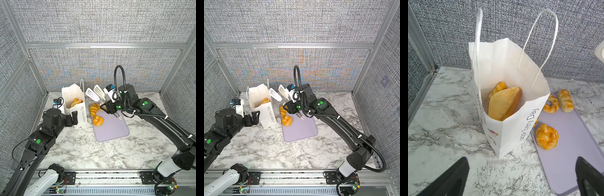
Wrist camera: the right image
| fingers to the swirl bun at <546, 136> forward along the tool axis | 23.8 cm |
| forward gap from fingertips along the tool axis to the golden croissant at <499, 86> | 31.3 cm |
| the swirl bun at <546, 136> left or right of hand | right |
